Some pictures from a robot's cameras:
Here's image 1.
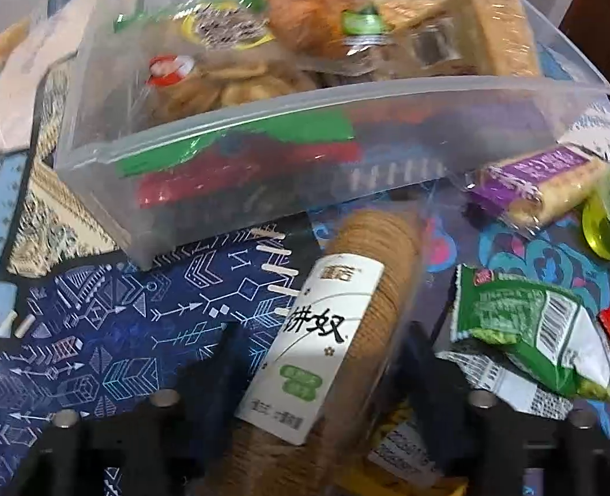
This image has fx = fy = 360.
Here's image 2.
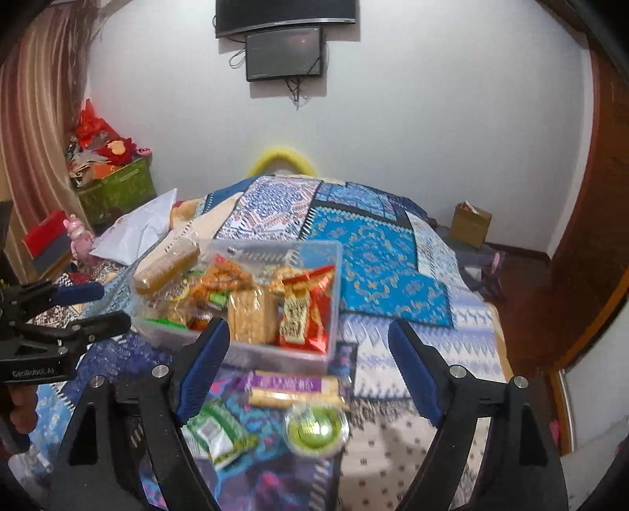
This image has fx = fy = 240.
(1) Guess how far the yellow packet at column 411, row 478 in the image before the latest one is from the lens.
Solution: 3.5 in
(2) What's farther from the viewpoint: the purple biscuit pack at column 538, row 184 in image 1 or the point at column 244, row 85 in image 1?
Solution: the purple biscuit pack at column 538, row 184 in image 1
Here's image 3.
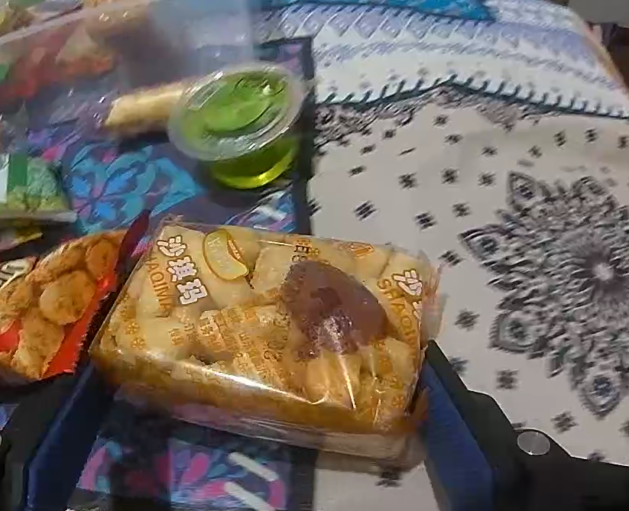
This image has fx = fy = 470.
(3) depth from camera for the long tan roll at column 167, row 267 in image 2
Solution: 10.9 in
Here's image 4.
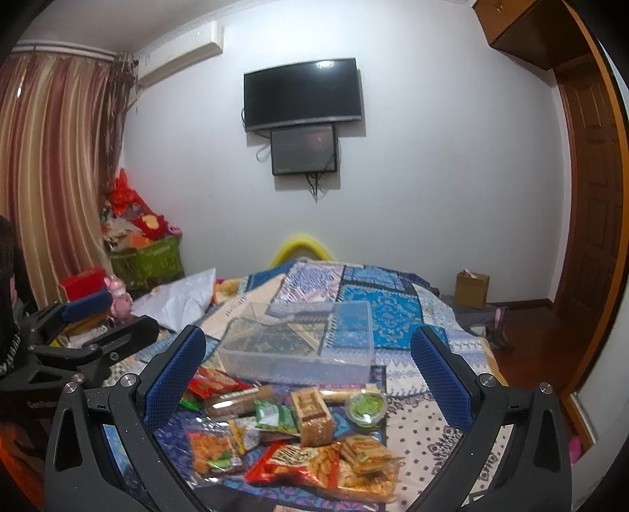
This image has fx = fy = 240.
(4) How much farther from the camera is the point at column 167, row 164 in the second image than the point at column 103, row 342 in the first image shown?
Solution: 50.3 in
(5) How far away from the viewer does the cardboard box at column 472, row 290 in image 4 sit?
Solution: 45.4 in
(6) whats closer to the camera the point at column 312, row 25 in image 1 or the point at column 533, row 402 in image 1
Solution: the point at column 533, row 402 in image 1
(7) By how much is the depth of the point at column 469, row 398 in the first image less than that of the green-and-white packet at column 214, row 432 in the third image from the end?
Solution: 3.9 in
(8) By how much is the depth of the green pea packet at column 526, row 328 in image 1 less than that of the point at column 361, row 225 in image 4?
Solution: 54.5 in
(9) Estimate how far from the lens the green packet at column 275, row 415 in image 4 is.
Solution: 10.5 in
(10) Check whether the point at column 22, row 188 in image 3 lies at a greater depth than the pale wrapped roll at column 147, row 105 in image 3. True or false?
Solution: false
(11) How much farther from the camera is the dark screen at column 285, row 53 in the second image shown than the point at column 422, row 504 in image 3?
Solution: 29.4 in
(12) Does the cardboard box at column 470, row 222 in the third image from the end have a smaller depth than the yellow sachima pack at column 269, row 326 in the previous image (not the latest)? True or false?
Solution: false
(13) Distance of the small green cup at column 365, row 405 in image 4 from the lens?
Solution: 11.0 in
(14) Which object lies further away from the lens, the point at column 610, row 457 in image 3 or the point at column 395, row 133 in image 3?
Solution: the point at column 395, row 133 in image 3
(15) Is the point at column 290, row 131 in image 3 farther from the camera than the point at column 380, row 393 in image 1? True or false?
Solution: true
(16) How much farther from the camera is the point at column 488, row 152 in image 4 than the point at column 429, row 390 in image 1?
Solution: 41.6 in
